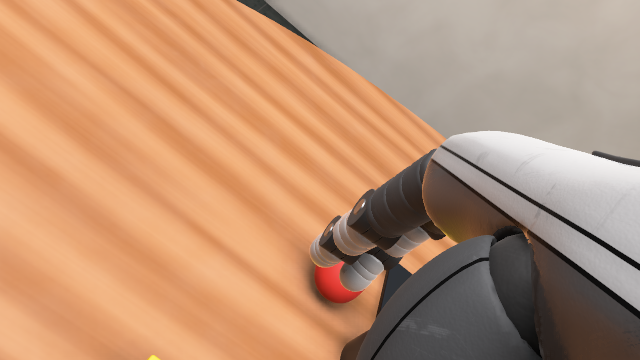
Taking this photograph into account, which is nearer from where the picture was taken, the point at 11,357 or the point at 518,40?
the point at 11,357

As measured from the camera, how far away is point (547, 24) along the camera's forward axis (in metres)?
2.235

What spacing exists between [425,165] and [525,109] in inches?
100.62

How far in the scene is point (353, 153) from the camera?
2.257 feet

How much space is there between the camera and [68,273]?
361 mm

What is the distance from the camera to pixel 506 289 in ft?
0.261

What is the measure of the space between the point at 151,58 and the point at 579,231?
0.545 metres

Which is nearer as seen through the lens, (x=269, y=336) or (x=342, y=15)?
(x=269, y=336)

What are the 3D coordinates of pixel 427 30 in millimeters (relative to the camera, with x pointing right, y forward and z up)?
(511, 2388, 711)

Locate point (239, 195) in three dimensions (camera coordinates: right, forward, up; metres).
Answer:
(-0.082, 0.510, -0.016)

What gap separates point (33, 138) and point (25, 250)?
0.335 ft

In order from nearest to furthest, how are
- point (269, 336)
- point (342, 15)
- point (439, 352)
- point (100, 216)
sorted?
point (439, 352) < point (100, 216) < point (269, 336) < point (342, 15)

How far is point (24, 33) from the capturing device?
46.3 cm

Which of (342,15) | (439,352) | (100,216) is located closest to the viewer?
(439,352)

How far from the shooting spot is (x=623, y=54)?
2.222 meters

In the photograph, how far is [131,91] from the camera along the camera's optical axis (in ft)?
1.648

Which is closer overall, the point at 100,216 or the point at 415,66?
the point at 100,216

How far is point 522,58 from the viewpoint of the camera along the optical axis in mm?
2345

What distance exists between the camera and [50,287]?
1.143 feet

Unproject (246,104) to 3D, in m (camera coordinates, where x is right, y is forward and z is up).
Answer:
(-0.089, 0.605, 0.091)

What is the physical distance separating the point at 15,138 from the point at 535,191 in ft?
1.372

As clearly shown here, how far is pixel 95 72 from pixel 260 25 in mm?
306

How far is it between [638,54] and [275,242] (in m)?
2.316
